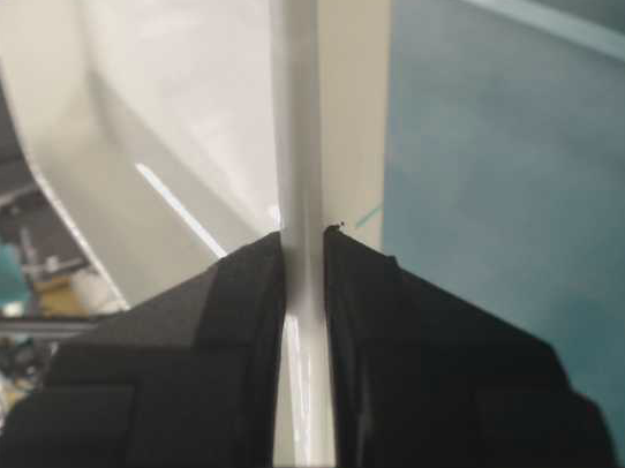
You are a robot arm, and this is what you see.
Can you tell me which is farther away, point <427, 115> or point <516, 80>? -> Point <427, 115>
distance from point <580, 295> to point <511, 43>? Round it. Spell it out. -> Sixteen centimetres
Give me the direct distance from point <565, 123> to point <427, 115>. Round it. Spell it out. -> Thirteen centimetres
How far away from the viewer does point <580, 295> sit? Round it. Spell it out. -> Forty-seven centimetres
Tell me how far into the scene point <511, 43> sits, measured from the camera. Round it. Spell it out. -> Forty-seven centimetres
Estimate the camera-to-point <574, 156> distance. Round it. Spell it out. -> Forty-five centimetres
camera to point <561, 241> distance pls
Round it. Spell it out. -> Forty-eight centimetres
